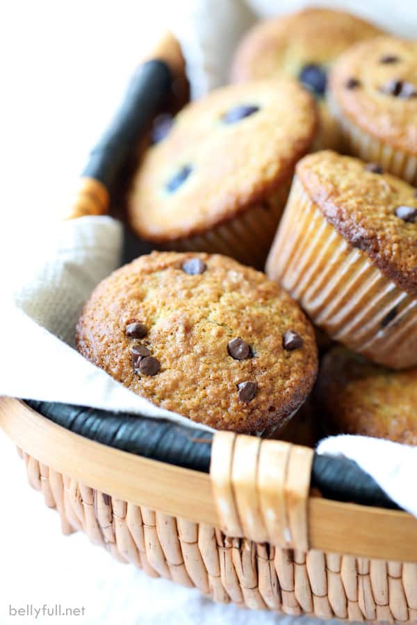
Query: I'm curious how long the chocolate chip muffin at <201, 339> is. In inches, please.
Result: 2.8 in
